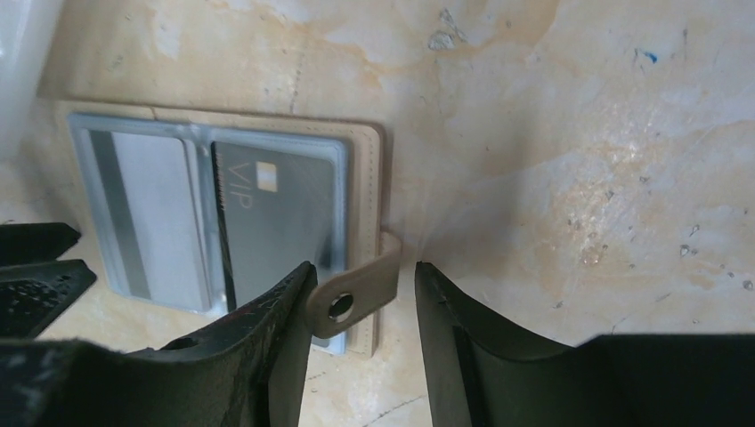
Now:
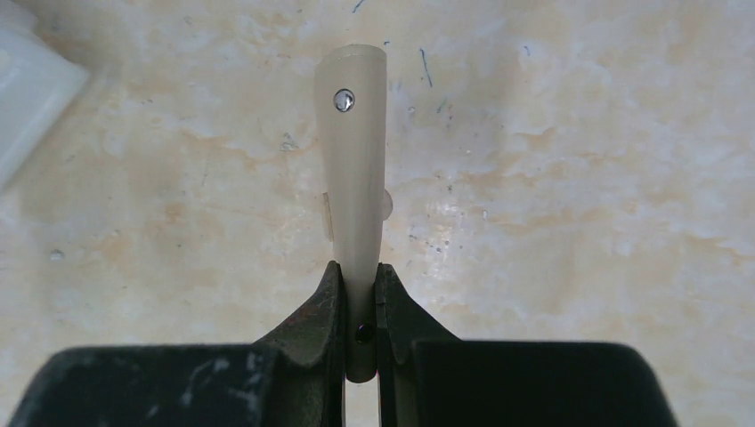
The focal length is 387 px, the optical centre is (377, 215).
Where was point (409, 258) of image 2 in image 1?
[665, 288]
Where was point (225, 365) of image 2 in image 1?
on the gripper
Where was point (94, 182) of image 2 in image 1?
[149, 99]
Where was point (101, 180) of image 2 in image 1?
[156, 95]
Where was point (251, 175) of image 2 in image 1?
[371, 97]
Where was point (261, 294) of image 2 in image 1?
hidden
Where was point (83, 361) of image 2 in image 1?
on the gripper
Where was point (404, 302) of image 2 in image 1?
on the gripper
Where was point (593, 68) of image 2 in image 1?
out of view
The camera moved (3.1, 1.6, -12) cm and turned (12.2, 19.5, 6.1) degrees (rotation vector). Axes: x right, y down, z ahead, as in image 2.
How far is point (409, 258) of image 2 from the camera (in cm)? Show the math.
In image 1: (665, 288)
Lens distortion: small
Without the rotation = (665, 288) rotated by (-12.2, -19.5, -6.1) degrees = (514, 337)
Parallax in x = 514 - 409 = 105 px
Pixels from centre = 514 - 377 = 137 px
Depth = (focal length * move right - pixels from centre * move ahead) / parallax = (387 * 3.1 - 137 * (-12)) / 105 = (1199.7 - (-1644)) / 105 = 2843.7 / 105 = 27.1 cm
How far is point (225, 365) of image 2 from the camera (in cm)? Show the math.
In image 1: it moves with the camera, so can't triangulate
Depth by eye ~ 3.2 cm
